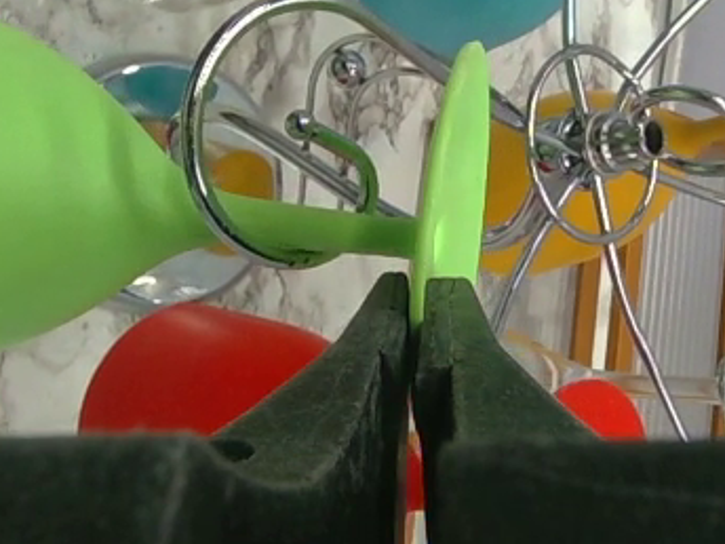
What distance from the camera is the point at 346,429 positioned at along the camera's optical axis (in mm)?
83

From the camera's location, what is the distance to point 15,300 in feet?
0.533

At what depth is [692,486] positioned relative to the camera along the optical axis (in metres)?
0.033

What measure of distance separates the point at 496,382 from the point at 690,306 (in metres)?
0.553

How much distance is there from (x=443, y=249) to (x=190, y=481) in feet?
0.367

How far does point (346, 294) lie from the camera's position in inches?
22.41

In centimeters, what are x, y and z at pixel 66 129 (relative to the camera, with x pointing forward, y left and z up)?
(15.8, 5.4, 2.6)

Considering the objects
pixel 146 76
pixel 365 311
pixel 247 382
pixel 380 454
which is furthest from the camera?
pixel 146 76

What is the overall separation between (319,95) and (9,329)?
401 mm

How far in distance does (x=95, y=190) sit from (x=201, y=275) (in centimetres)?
33.2

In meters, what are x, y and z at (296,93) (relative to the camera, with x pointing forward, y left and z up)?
(0.537, 0.042, 0.115)

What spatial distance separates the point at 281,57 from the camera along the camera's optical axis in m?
0.530

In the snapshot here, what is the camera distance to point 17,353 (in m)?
0.456

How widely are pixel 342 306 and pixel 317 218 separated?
42.3 cm

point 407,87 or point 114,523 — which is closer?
point 114,523

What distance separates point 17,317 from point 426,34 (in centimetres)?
22.8

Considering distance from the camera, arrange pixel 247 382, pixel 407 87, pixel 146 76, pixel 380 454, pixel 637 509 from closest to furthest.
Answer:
pixel 637 509 < pixel 380 454 < pixel 247 382 < pixel 146 76 < pixel 407 87

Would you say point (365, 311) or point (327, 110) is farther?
point (327, 110)

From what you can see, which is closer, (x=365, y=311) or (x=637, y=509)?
(x=637, y=509)

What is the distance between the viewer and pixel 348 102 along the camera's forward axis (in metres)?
0.524

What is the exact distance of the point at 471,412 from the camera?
3.39 inches

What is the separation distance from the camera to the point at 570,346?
2.279ft

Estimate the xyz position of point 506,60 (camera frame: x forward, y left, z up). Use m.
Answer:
(0.643, -0.115, 0.169)
